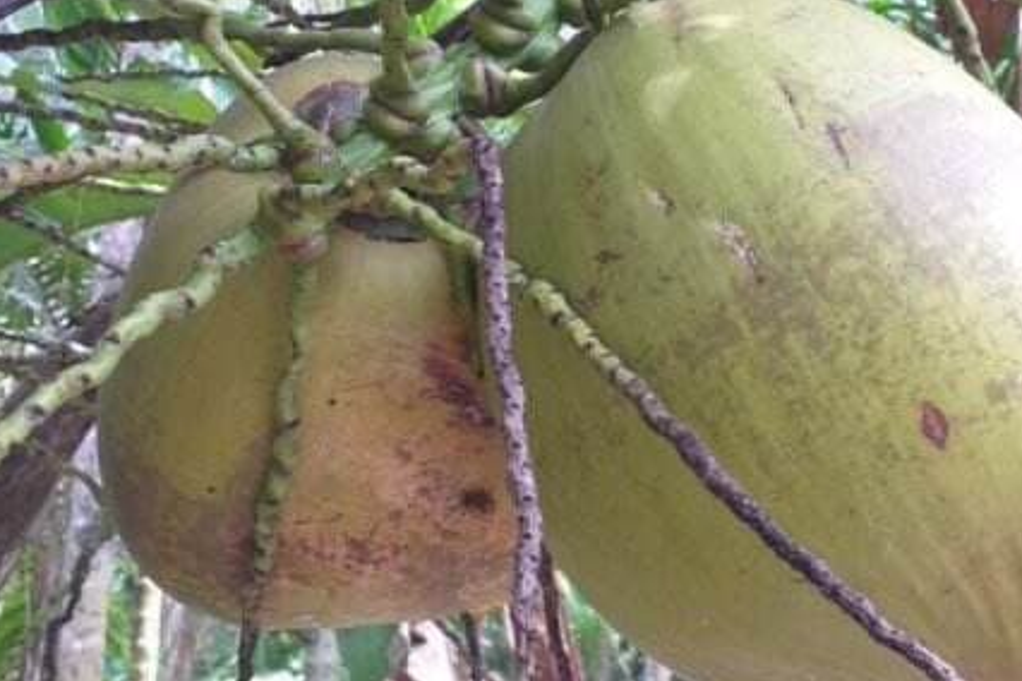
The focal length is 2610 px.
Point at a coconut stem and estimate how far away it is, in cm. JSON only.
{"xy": [509, 392], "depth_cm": 72.0}
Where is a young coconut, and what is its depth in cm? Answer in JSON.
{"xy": [824, 360], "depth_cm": 76.8}
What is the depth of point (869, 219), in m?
0.775
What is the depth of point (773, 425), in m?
0.769
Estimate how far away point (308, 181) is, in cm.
79.4
